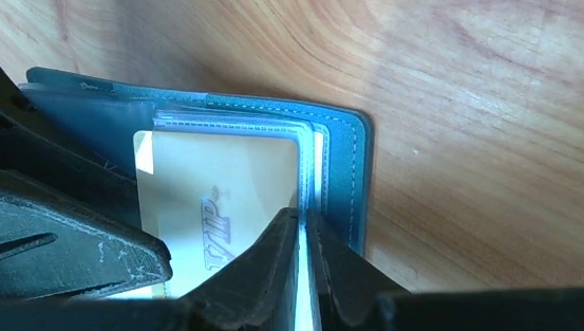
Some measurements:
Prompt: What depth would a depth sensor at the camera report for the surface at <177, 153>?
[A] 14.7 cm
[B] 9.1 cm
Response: A

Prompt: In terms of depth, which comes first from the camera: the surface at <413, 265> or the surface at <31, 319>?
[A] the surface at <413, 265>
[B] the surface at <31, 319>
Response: B

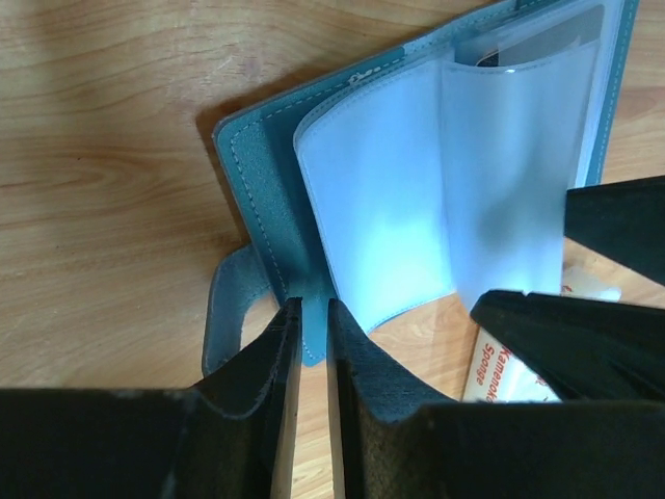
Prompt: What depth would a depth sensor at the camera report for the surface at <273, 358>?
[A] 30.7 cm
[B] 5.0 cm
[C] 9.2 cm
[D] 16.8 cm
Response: C

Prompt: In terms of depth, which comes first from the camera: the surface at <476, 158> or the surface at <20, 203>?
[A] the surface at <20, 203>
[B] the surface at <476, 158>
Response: A

